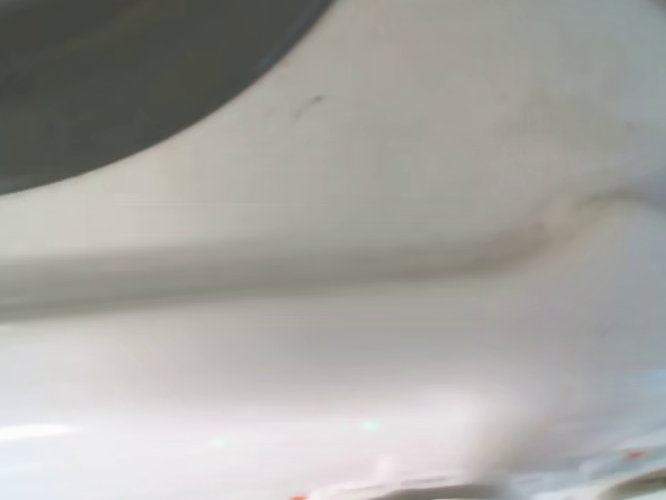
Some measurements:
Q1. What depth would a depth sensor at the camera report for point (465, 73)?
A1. Roughly 4.8 inches from the viewpoint.

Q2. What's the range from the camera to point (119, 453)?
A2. It's about 4.3 inches away.

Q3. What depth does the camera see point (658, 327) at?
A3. 4.3 inches or so.

